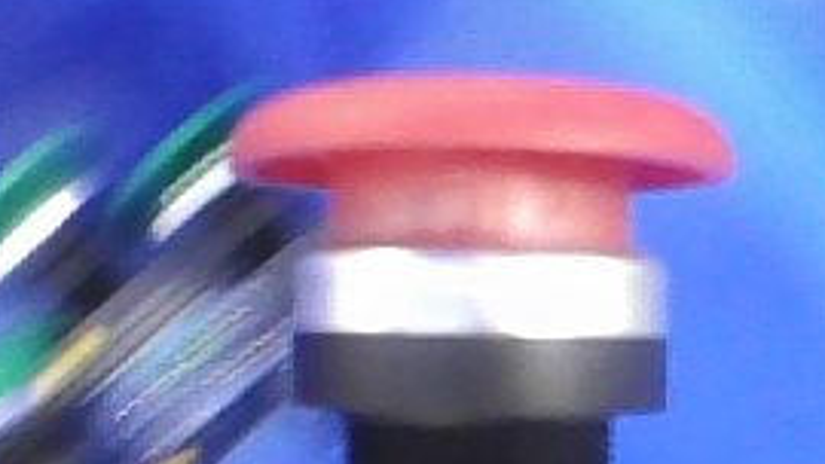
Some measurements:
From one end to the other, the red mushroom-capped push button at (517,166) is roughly 4 cm.
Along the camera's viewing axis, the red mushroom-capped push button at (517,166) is 11 cm out.
